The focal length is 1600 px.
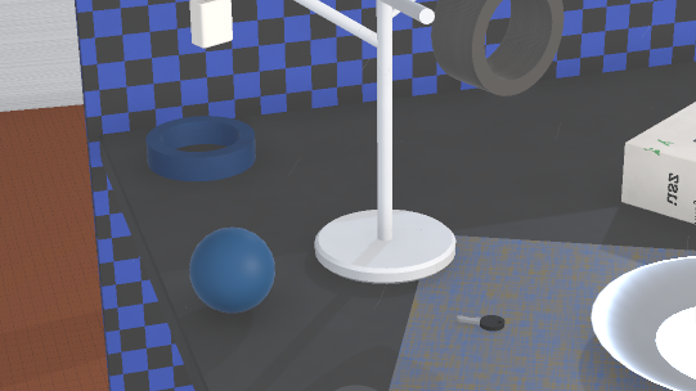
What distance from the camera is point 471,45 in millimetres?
1264

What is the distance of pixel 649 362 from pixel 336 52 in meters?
0.586

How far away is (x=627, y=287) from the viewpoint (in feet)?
4.081

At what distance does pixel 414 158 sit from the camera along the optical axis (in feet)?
4.995

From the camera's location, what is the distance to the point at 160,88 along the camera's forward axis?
158.6 centimetres

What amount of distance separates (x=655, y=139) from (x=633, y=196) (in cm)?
5.3

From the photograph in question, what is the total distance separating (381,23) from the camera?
125.3 cm

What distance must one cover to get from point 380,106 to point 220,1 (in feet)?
0.506

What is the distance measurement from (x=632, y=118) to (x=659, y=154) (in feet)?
0.740

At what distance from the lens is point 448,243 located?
1.326 m

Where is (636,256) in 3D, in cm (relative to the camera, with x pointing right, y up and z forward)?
(23.8, -5.1, 133.1)

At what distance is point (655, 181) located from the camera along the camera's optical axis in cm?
139.7

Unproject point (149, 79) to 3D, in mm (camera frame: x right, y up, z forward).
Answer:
(-195, 115, 1579)

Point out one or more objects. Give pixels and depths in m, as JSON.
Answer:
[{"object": "ball", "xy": [232, 270], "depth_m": 1.212}]

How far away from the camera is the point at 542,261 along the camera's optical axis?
1.325 m
